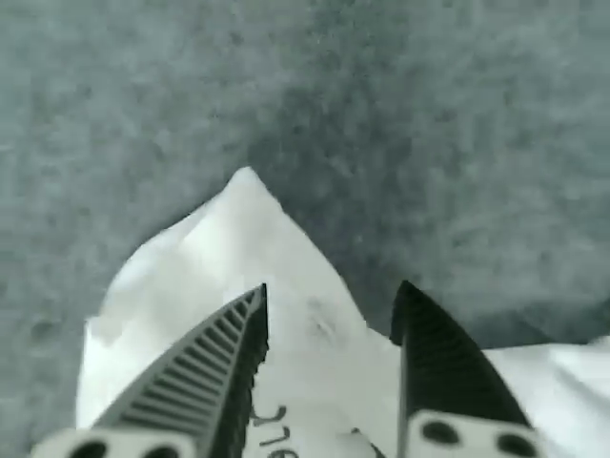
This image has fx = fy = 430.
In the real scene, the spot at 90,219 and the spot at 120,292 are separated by 3.1 centimetres, point to point.
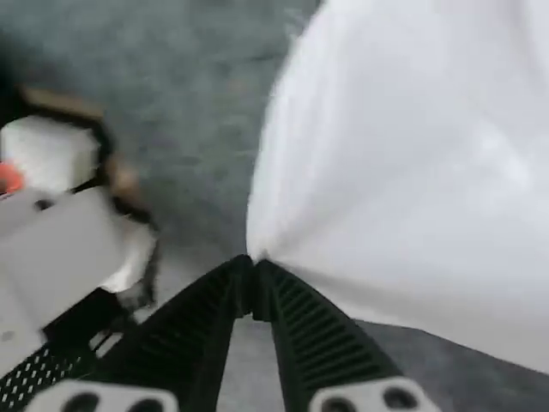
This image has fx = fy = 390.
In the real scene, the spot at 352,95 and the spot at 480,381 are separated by 12.3 centimetres, point to point.
